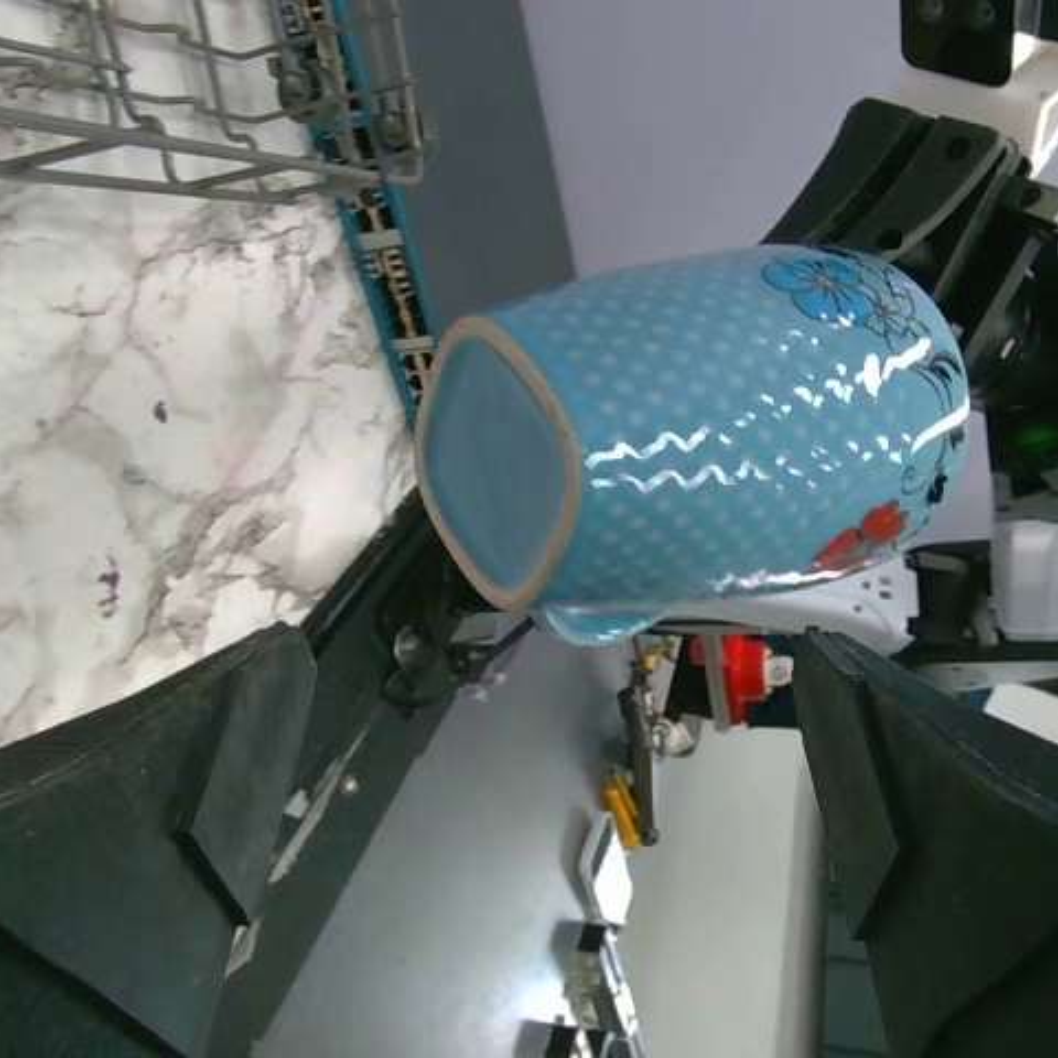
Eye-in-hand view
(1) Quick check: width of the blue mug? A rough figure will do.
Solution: About 7 cm.
